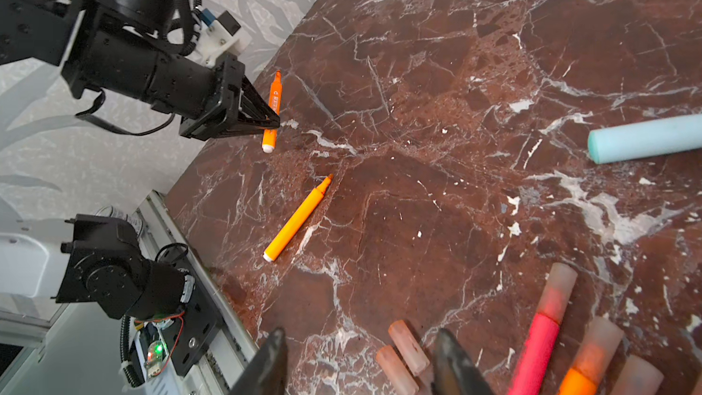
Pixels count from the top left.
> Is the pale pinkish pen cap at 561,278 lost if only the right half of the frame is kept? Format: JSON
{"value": "no"}
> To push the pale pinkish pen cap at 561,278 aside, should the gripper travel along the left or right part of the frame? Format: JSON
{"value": "right"}
